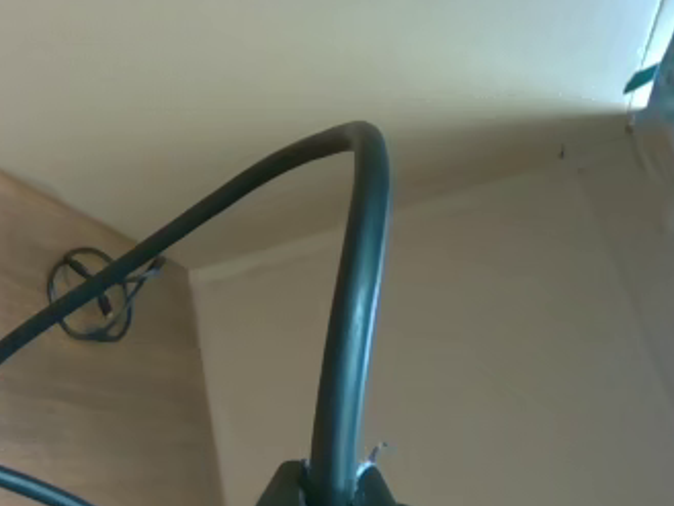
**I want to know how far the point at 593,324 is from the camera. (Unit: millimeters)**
About 928 mm.

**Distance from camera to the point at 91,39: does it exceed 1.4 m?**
No.

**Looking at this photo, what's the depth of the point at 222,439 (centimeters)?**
About 102.0 cm.

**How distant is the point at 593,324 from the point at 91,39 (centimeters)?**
About 73.0 cm.

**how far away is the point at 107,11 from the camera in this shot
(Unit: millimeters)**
About 540 mm.

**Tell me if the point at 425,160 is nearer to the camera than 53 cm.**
No.

